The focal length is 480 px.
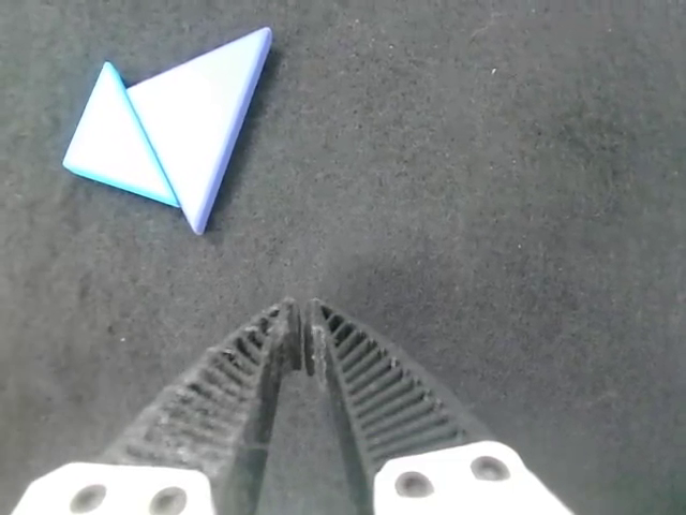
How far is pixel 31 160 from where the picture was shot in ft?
0.496

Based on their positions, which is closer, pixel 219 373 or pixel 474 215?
pixel 219 373

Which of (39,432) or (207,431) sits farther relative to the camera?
(39,432)

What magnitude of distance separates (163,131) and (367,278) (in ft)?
0.252

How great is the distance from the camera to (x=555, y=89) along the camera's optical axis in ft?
0.552

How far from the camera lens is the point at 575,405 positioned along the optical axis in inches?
6.09

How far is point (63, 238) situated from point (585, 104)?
6.97 inches

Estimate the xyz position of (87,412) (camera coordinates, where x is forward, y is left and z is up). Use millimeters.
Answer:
(143, 79, -45)

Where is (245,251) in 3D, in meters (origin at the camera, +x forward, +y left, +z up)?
(0.153, 0.034, 0.002)

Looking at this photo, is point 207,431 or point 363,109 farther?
point 363,109

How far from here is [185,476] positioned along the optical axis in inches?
2.92

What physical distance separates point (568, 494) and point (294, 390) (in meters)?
0.091

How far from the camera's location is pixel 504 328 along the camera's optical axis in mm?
156

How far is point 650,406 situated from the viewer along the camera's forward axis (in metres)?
0.157

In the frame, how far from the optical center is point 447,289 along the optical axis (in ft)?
0.513

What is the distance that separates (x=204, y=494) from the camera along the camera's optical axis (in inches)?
2.81

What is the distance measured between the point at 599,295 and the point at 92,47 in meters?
0.185

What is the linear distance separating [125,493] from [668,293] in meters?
0.167

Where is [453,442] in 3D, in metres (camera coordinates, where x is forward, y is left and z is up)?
(0.086, -0.018, -0.033)

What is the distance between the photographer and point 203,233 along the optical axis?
6.01 inches

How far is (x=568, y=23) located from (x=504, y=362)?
0.121 m
